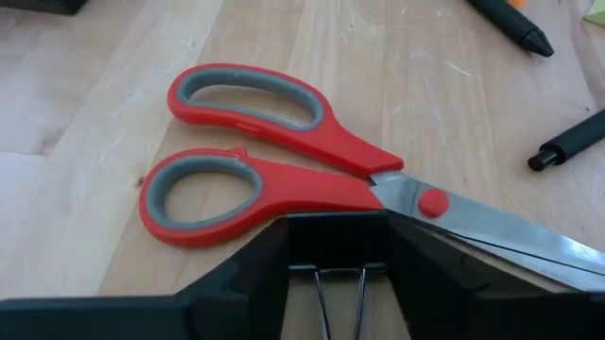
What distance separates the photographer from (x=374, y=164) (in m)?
0.117

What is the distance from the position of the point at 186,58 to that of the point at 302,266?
0.119 meters

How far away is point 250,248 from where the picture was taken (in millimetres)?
80

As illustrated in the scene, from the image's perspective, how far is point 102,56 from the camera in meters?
0.156

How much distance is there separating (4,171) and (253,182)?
10.7cm

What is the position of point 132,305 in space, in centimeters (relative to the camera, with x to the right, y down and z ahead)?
(-2.0, 1.5, 3.5)

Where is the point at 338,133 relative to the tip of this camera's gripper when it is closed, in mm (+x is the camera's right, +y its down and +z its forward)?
(3, -35, 13)

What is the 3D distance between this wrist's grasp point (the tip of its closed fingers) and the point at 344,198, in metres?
0.011

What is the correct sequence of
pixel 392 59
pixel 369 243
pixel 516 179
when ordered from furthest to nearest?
pixel 392 59 → pixel 516 179 → pixel 369 243

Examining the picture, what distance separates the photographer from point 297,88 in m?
0.133

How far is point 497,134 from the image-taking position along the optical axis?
12.9 cm

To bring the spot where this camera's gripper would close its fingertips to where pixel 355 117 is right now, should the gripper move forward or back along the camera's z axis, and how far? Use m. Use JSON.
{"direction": "forward", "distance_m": 0.025}

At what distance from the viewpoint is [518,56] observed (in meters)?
0.149

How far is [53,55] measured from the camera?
157 millimetres

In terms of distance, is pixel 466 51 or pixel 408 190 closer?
pixel 408 190

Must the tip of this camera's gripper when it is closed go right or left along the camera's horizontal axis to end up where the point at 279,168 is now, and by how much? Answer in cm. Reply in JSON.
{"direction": "left", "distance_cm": 2.0}

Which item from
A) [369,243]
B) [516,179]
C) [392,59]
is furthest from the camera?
[392,59]

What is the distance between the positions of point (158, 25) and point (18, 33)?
7.6 cm

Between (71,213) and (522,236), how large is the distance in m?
0.168

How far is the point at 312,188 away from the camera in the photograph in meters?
0.113

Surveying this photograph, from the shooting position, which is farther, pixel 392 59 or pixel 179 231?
pixel 392 59

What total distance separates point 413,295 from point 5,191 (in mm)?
157

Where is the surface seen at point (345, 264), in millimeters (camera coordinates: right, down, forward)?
(13, 30, 101)

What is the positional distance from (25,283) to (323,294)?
10.4cm

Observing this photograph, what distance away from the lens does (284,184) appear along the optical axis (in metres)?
0.114

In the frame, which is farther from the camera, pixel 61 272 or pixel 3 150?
pixel 3 150

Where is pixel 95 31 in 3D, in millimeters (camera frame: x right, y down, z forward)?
(-114, -77, 165)
